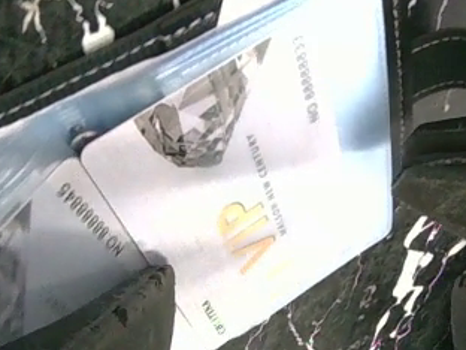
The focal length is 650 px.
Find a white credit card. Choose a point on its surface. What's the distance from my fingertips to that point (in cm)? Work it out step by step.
Where the fingertips would meet: pixel (308, 280), depth ≈ 14.9 cm
White credit card: pixel (212, 171), depth ≈ 14.2 cm
Ahead = object depth − fingertip depth = 14.2 − 14.9 = -0.7 cm
Right of the fingertips ≈ -2.1 cm
Down from the fingertips ≈ -2.5 cm
Straight-line distance = √(ahead² + right² + down²) = √((-0.7)² + (-2.1)² + (-2.5)²) = 3.3 cm
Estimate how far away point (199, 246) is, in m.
0.153
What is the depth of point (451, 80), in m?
0.176
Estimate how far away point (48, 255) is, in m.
0.126
